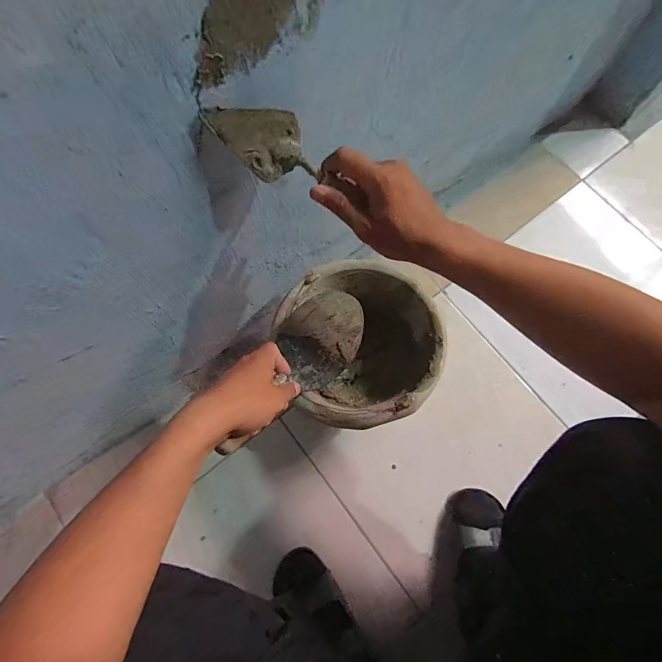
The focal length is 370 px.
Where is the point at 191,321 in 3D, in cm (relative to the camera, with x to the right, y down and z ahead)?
(-20.5, -1.5, 54.8)

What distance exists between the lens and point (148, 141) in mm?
297

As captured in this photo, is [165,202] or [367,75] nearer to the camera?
[165,202]

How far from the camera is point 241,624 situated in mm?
376

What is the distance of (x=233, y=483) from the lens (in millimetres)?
667

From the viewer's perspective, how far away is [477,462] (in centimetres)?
66.5

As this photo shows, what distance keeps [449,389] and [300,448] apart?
11.61 inches

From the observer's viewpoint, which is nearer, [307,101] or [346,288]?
[307,101]

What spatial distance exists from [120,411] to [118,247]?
0.404 metres

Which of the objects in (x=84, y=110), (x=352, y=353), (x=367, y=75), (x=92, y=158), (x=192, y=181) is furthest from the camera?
(x=352, y=353)

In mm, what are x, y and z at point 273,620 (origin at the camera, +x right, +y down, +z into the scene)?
(-61, 310, 401)

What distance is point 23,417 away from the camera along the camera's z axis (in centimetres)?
55.8

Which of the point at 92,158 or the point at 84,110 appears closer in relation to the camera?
the point at 84,110

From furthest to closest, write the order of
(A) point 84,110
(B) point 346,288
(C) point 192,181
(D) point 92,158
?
(B) point 346,288 > (C) point 192,181 > (D) point 92,158 > (A) point 84,110

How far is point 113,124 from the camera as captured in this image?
27.0cm

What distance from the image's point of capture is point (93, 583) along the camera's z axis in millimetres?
235

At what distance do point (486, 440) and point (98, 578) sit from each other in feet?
2.014

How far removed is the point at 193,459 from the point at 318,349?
0.782 ft

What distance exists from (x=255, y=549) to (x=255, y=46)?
700 millimetres

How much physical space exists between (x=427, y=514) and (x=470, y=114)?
0.670 metres

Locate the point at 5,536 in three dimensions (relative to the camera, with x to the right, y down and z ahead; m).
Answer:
(-0.558, 0.353, 0.644)

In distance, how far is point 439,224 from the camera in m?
0.362

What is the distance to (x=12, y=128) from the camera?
23.6 cm
